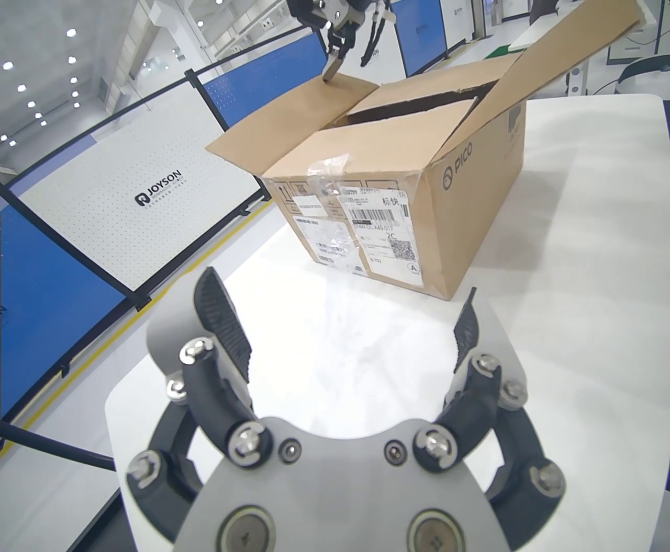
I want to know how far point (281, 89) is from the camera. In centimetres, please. The depth is 236.8 centimetres.
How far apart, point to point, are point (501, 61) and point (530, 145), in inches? Looks like 7.3 inches.
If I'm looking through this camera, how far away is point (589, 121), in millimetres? 397 millimetres, roughly.
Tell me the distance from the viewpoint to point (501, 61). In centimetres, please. Close to 28.6 centimetres.
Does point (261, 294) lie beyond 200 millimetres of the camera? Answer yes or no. Yes
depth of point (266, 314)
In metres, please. Looks like 0.383 metres.
